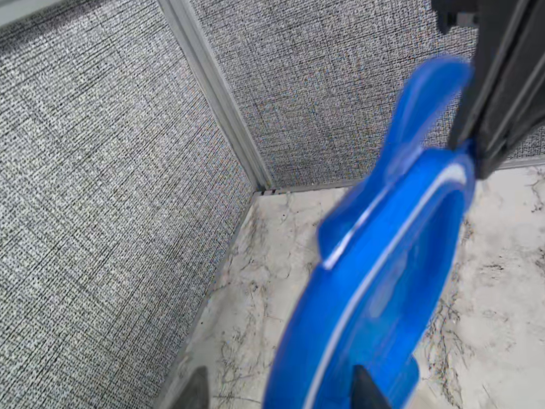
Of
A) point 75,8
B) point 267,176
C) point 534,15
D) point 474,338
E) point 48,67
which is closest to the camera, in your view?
point 534,15

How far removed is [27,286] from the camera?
0.39 m

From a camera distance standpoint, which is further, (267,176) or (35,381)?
(267,176)

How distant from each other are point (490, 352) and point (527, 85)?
0.37 metres

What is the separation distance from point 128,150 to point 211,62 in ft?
0.79

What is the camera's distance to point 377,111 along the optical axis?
61.6 cm

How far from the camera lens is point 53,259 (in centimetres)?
41.7

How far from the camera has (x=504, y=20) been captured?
0.295 ft

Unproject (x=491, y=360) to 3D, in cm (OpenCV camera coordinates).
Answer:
(23.5, 15.6, 36.4)

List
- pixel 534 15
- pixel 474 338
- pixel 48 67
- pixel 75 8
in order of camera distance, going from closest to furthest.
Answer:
1. pixel 534 15
2. pixel 474 338
3. pixel 48 67
4. pixel 75 8

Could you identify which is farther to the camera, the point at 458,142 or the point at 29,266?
the point at 29,266

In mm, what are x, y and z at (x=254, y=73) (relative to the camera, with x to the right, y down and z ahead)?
(-33, -238, 635)

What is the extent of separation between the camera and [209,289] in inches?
23.47

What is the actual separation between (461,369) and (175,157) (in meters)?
0.51

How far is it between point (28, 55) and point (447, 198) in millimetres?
486

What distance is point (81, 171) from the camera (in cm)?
45.2

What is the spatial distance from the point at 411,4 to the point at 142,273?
0.56m

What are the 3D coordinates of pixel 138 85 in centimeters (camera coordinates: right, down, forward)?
(-21.7, -18.1, 53.4)

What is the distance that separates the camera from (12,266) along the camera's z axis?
38.0 cm

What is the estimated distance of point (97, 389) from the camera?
44.8 cm

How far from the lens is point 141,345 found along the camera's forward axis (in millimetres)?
507

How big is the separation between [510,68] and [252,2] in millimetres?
547
